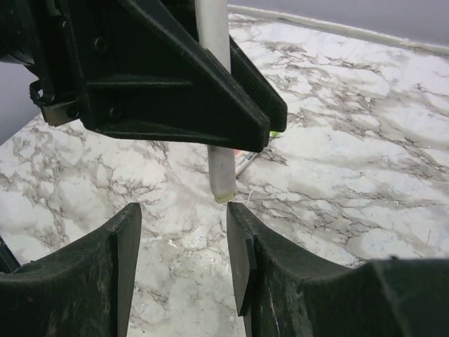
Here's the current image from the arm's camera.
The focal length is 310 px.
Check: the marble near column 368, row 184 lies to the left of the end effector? No
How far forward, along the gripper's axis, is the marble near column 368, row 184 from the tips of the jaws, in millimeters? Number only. 169
